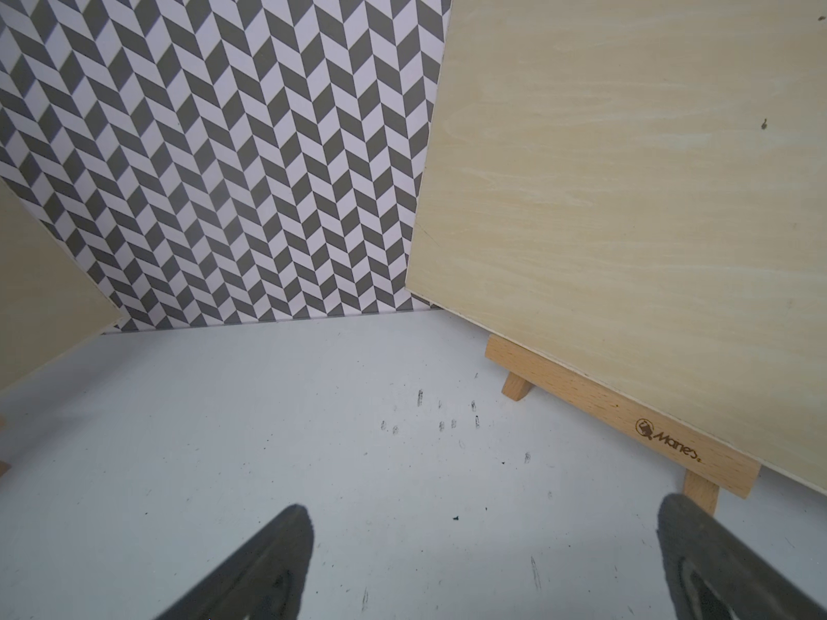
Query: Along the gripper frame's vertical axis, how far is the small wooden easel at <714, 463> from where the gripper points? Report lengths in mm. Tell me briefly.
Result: The gripper should go 75 millimeters down.
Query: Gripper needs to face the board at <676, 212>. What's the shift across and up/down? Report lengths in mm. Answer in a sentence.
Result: To center the board at <676, 212> on the tool axis, the gripper moves 128 millimeters to the right and 49 millimeters up.
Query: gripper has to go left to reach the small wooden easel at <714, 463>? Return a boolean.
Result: False
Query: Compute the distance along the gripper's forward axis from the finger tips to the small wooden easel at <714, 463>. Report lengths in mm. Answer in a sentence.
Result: Ignoring sideways offset, the small wooden easel at <714, 463> is ahead of the fingertips along the gripper's axis by 87 millimeters.
